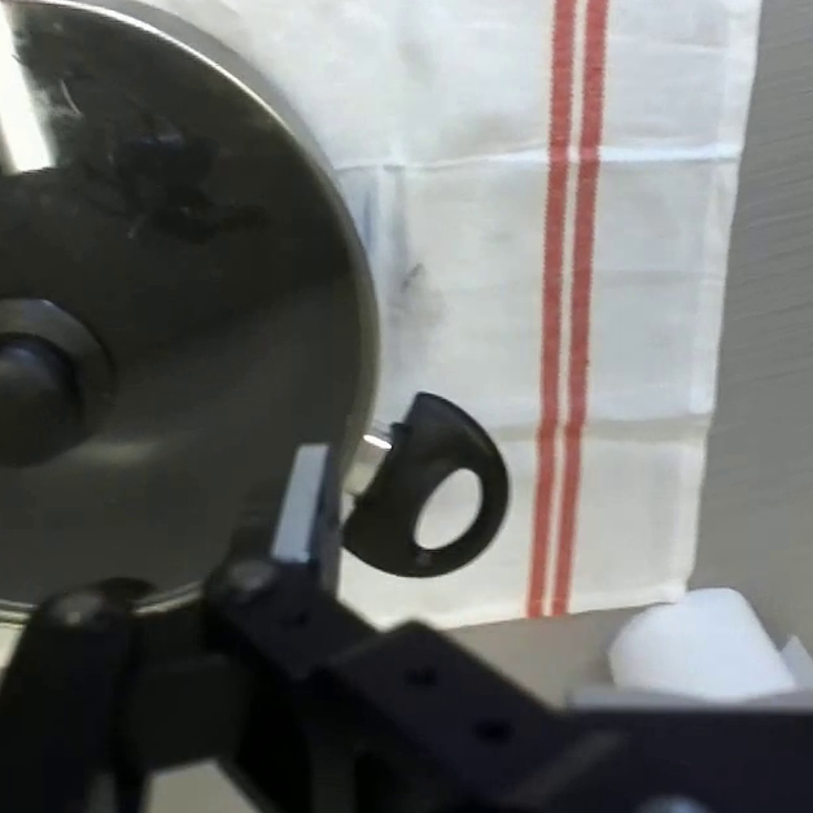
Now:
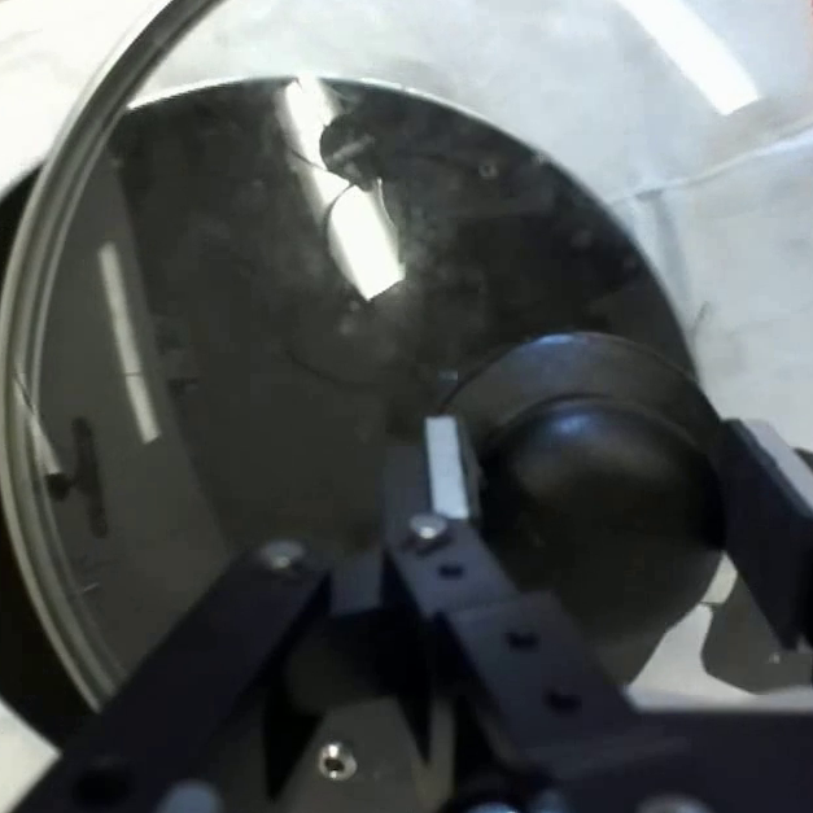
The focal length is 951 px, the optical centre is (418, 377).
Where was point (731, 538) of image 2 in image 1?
moved
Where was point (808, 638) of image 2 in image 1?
on the gripper
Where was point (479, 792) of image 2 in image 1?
on the gripper
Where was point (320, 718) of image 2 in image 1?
on the gripper
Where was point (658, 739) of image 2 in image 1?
on the gripper
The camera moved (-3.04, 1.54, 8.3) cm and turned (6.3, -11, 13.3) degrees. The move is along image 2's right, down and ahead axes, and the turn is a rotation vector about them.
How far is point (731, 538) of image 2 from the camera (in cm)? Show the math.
Same point in image 1: it moved, so can't triangulate
Depth by eye: about 16.3 cm
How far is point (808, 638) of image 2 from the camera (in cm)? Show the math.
Same point in image 1: it moves with the camera, so can't triangulate
Depth by eye: about 13.7 cm
